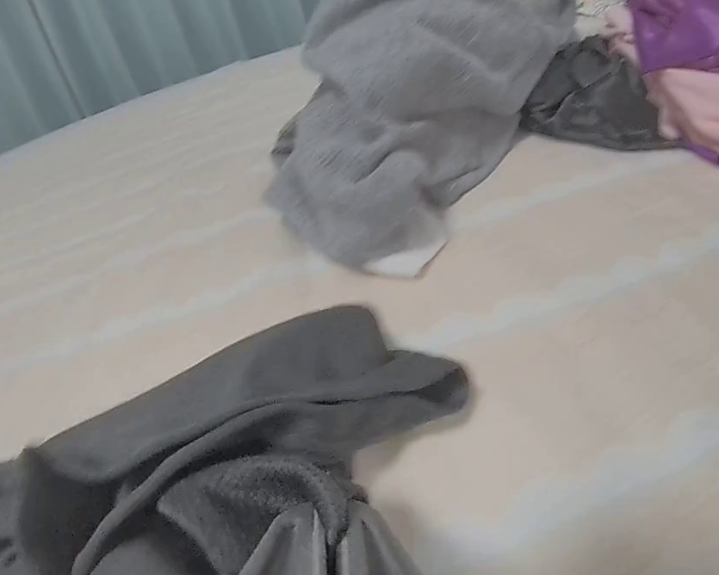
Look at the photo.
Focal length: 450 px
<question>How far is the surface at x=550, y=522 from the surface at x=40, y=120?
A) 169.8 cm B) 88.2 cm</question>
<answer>A) 169.8 cm</answer>
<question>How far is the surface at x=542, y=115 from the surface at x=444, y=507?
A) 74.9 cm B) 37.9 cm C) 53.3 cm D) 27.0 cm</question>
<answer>D) 27.0 cm</answer>
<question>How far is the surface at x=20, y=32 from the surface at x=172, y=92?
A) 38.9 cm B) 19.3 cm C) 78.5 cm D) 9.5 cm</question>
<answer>C) 78.5 cm</answer>
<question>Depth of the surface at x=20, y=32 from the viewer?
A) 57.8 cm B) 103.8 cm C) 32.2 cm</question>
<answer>B) 103.8 cm</answer>
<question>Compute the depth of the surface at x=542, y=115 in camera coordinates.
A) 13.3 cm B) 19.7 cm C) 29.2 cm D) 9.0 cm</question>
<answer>C) 29.2 cm</answer>
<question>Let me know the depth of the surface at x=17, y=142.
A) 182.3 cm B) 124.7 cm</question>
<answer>B) 124.7 cm</answer>
